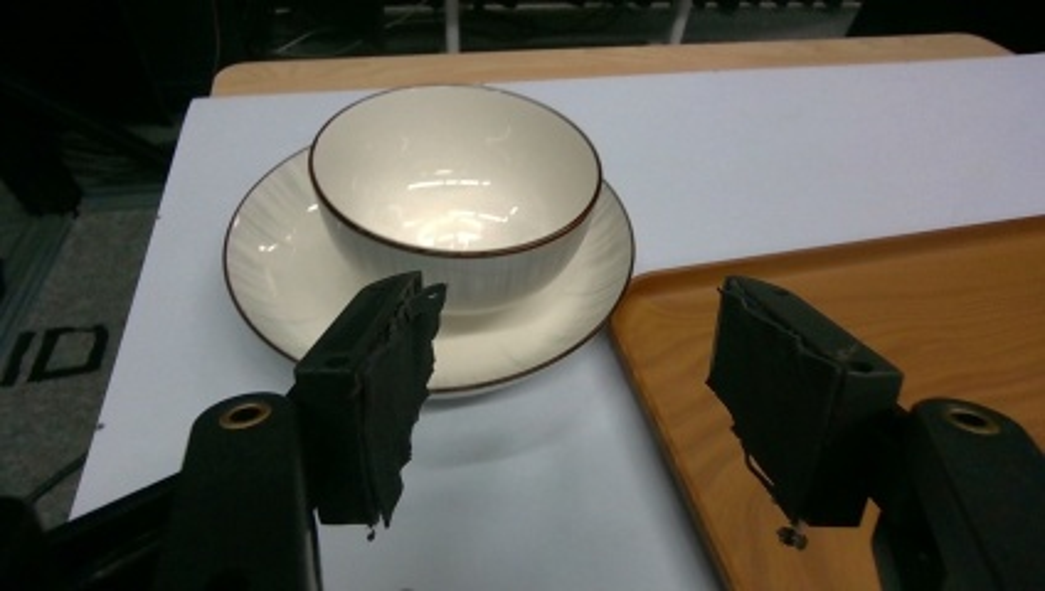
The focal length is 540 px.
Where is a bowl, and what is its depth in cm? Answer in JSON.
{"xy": [398, 166], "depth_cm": 24.8}
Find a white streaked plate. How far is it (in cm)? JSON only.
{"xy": [292, 279], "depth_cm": 24.3}
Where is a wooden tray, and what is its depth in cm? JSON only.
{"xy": [935, 294], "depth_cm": 27.8}
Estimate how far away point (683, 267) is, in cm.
26.5
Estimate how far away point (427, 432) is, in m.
0.211
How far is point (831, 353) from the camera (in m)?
0.074
